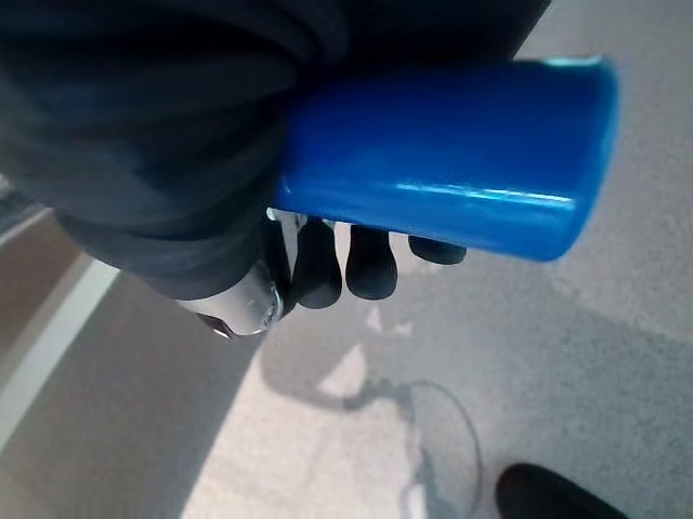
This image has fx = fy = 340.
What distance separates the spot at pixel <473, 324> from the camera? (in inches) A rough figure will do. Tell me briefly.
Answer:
The depth of the spot at pixel <473, 324> is 16in.
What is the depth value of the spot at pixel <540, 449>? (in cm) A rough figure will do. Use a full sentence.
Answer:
The range from the camera to the spot at pixel <540, 449> is 33cm.
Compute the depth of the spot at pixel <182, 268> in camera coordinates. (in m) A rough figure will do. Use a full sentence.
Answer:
The spot at pixel <182, 268> has a depth from the camera of 0.08m.
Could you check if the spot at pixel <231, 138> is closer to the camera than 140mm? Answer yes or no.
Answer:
Yes
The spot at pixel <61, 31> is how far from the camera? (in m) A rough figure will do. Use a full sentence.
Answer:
The range from the camera to the spot at pixel <61, 31> is 0.04m.
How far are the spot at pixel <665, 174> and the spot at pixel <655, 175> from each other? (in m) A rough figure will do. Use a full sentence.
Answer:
The vector from the spot at pixel <665, 174> to the spot at pixel <655, 175> has a length of 0.01m.
